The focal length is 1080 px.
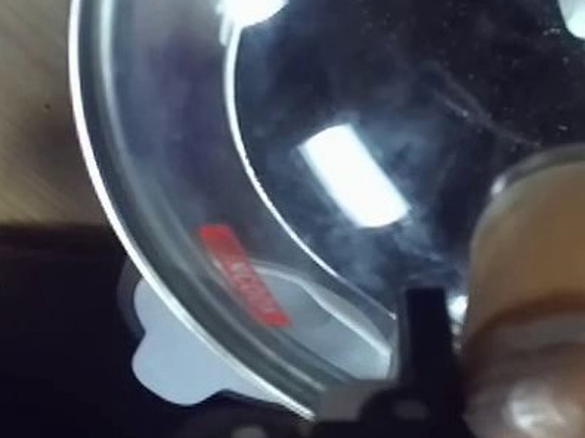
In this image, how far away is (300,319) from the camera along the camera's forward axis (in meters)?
0.199

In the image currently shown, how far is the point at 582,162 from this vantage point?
0.152 meters

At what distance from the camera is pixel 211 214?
188mm

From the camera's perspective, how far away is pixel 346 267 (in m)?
0.189

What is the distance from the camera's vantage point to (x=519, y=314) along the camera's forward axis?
0.140 m

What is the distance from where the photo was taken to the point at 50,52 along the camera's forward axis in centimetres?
36.8

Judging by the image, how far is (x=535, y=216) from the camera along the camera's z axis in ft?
0.489

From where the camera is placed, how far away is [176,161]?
0.595 feet

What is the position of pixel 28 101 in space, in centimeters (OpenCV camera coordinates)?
(-9.2, -4.2, 39.1)

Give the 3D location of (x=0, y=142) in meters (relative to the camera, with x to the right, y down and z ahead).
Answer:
(-0.108, -0.029, 0.414)

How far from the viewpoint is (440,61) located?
0.519 ft
